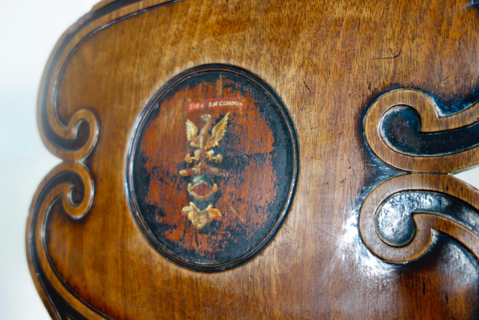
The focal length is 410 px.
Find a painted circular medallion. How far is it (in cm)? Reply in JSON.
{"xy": [211, 167], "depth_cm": 22.3}
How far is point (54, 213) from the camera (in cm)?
26.8
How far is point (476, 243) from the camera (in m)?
0.173
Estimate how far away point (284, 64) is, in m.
0.212
